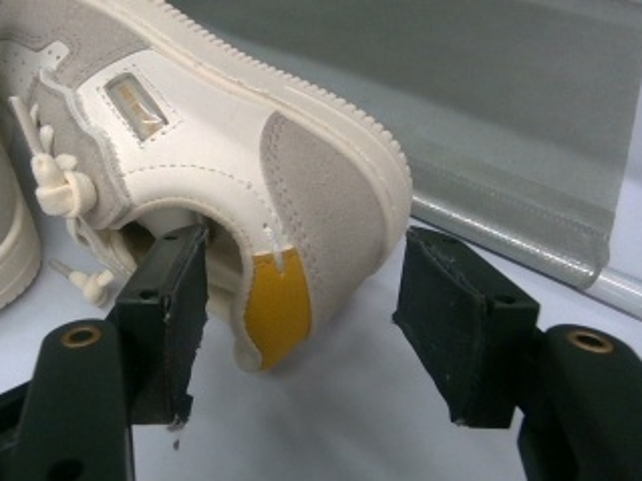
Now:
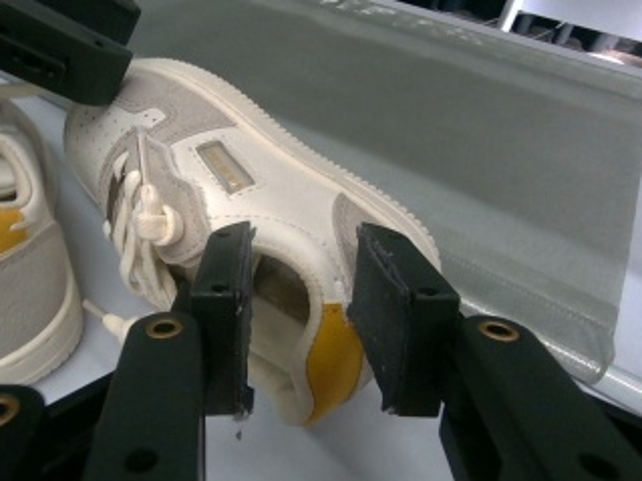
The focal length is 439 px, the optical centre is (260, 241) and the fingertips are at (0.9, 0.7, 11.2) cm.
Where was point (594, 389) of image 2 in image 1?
[589, 295]
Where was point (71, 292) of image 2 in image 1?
[21, 217]
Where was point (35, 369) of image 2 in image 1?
out of view
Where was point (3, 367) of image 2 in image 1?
out of view
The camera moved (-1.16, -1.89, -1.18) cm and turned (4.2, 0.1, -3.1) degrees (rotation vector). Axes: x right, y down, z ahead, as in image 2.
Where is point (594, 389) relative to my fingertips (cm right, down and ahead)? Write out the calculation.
In image 1: (589, 295)
Lens distortion: small
Corrected for the turn = (589, 295) rotated by (-4.2, -0.1, 3.1) degrees = (588, 346)
Disparity in y = 346 - 389 = -43 px
Pixels from centre = 346 - 241 = 105 px
Depth = (focal length * move down - pixels from centre * move ahead) / disparity = (439 * (-1.89) - 105 * (-1.18)) / (-43) = (-829.71 - (-123.9)) / (-43) = -705.81 / (-43) = 16.4 cm
Right of the camera = (x - centre x) * depth / focal length = (594 - 260) * 16.4 / 439 = 12.5 cm
Down from the camera = (y - centre y) * depth / focal length = (389 - 241) * 16.4 / 439 = 5.5 cm
From the fingertips = (right, down, depth) - fingertips = (12.5, 5.5, 16.4) - (0.9, 0.7, 11.2) = (11.6, 4.8, 5.2) cm
If I closed now, would that point be between the fingertips? no
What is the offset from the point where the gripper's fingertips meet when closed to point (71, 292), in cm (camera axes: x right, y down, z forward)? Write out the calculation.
In image 1: (21, 217)
Lens distortion: small
Corrected for the turn = (21, 217) rotated by (-4.2, -0.1, 3.1) degrees = (21, 236)
Disparity in y = 236 - 292 = -56 px
Pixels from centre = 236 - 241 = -5 px
Depth = (focal length * move down - pixels from centre * move ahead) / disparity = (439 * (-1.89) - (-5) * (-1.18)) / (-56) = (-829.71 - 5.9) / (-56) = -835.61 / (-56) = 14.9 cm
Right of the camera = (x - centre x) * depth / focal length = (71 - 260) * 14.9 / 439 = -6.4 cm
Down from the camera = (y - centre y) * depth / focal length = (292 - 241) * 14.9 / 439 = 1.7 cm
From the fingertips = (right, down, depth) - fingertips = (-6.4, 1.7, 14.9) - (0.9, 0.7, 11.2) = (-7.3, 1.0, 3.7) cm
If I closed now, would that point be between the fingertips? no
